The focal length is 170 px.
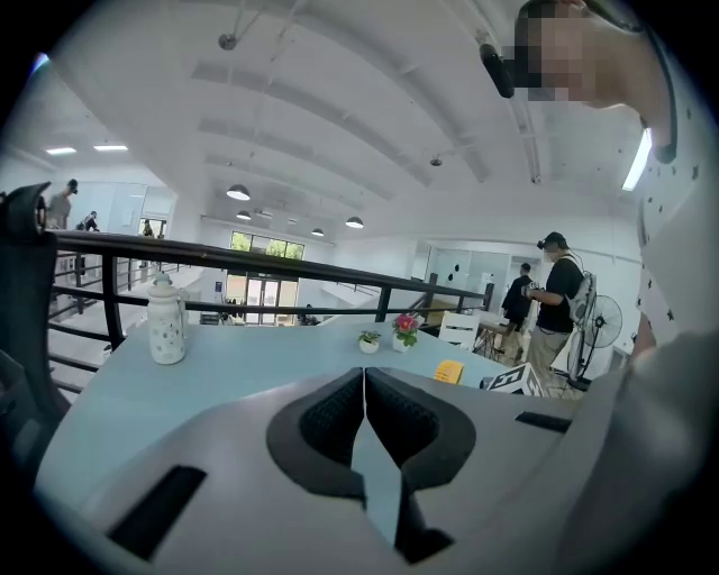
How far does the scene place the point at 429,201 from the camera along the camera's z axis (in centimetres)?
434.2

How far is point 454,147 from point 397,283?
3.097m

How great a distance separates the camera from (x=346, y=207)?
6.059m

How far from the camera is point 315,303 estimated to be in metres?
7.036

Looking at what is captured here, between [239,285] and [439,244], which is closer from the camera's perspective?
[439,244]

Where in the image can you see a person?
(555, 303)

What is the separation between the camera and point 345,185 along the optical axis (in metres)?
4.728

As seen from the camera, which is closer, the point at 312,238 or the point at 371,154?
the point at 371,154

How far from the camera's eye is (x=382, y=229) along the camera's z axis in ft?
18.264

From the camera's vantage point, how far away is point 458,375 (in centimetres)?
23.0

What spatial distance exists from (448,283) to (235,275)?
8.234 metres

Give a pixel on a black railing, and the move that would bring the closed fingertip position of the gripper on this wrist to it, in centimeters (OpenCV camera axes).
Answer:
[281,265], offset (-33.8, -14.3, 55.8)

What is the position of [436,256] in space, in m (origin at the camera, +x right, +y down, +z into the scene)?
(2.649, -1.068, 5.642)

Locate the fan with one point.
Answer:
(606, 321)

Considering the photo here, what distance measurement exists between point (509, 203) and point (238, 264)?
4679mm

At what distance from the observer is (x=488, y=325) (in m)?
1.452

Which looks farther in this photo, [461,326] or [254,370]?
[461,326]

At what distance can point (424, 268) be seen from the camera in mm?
5572

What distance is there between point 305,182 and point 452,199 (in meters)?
4.286

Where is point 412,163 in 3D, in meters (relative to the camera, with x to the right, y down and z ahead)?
(1.189, -2.839, 3.315)
